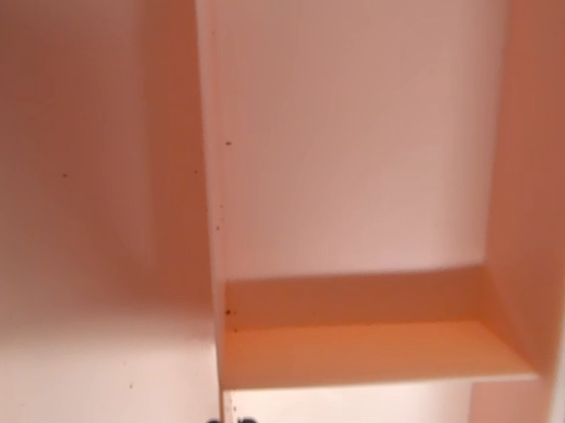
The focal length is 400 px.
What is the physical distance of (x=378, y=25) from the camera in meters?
0.114

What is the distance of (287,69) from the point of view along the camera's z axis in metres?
0.113

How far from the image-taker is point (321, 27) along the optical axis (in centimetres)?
11.2

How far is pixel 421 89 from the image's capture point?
12.0cm

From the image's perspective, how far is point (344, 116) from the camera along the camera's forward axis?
4.67 inches

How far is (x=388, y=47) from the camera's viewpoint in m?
0.116

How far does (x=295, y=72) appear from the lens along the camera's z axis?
11.4 cm

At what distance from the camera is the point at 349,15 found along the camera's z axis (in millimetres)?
113

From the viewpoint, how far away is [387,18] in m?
0.114
